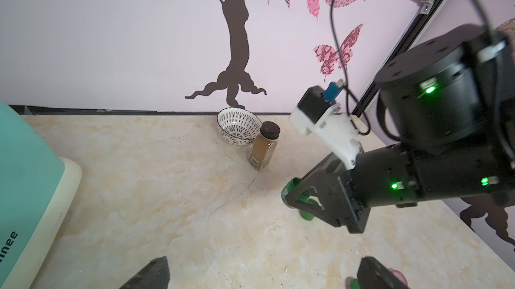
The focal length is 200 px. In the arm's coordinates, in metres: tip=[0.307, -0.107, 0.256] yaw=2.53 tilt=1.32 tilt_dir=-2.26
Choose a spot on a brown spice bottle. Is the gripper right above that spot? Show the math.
Brown spice bottle: at (263, 147)
Spot straight below the gripper: below the image
Gap right in the image ≈ 0.056 m
Gap up in the image ≈ 0.296 m
Image right, in the arm's axes = (cos(yaw), sin(yaw)) = (cos(2.53), sin(2.53)) = (-0.819, 0.574)
Image up, in the arm's axes = (-sin(yaw), cos(yaw)) = (-0.574, -0.819)
Move = gap right × image right + gap up × image up = 0.056 × (-0.819, 0.574) + 0.296 × (-0.574, -0.819) = (-0.216, -0.210) m
Target = tip + move = (0.307, -0.107) + (-0.216, -0.210) = (0.091, -0.317) m
Length of the move = √((-0.216)² + (-0.210)²) = 0.301 m
Lined up (within 0.02 m)? 0.301 ≥ 0.02, so no
